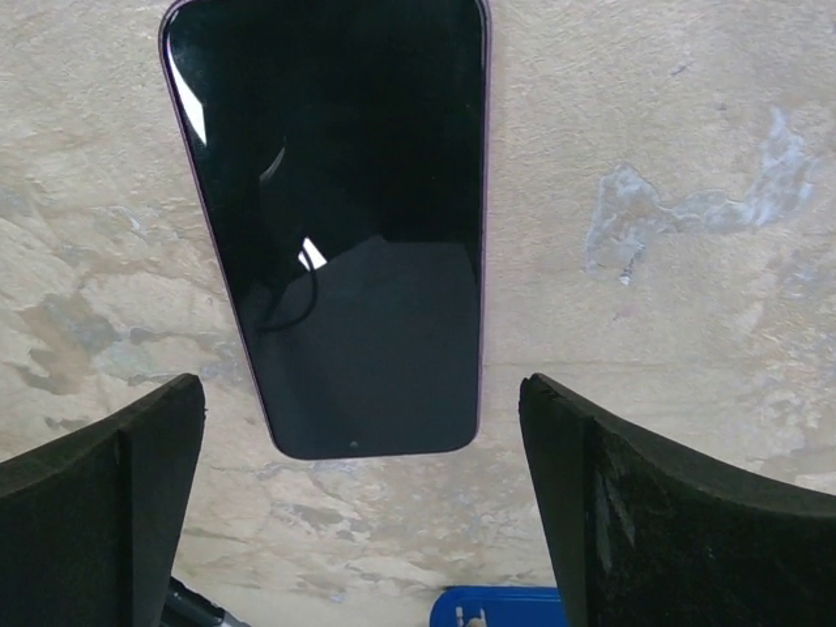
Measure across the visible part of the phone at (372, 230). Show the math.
True size ≈ 7.2 cm
Endpoints: (209, 230), (483, 230)
Size in the image = 483 − 209 = 274 px
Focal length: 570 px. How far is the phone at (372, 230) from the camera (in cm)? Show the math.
Distance from the camera = focal length × true size / size in the image = 570 × 7.2 / 274 = 15.0 cm
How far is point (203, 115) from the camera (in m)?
0.130
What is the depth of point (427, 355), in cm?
17.3
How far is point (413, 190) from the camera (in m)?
0.141
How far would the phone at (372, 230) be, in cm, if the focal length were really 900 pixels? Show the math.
Distance from the camera = focal length × true size / size in the image = 900 × 7.2 / 274 = 23.6 cm
